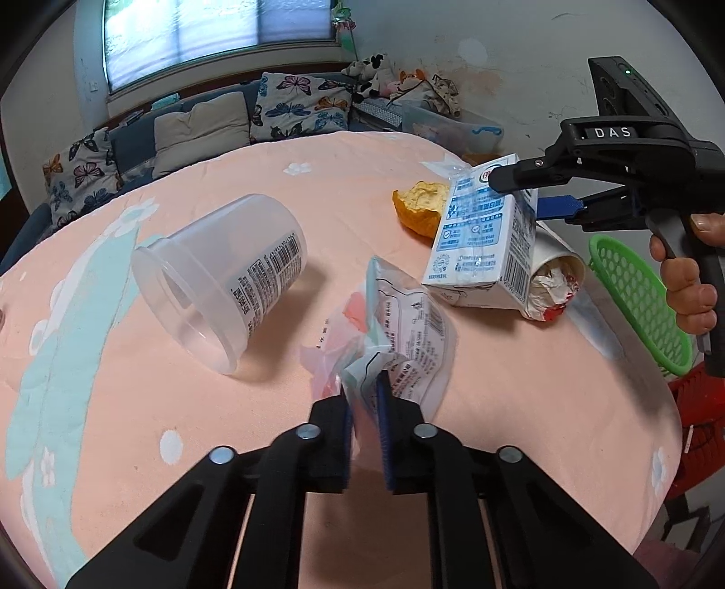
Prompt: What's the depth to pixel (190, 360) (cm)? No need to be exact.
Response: 16 centimetres

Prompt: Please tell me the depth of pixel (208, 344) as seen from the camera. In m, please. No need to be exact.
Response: 0.17 metres

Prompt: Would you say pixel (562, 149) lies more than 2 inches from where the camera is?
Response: yep

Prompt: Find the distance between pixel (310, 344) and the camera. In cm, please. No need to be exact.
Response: 18 centimetres

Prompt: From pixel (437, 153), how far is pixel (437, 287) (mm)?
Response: 353 millimetres

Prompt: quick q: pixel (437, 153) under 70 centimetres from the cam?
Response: yep

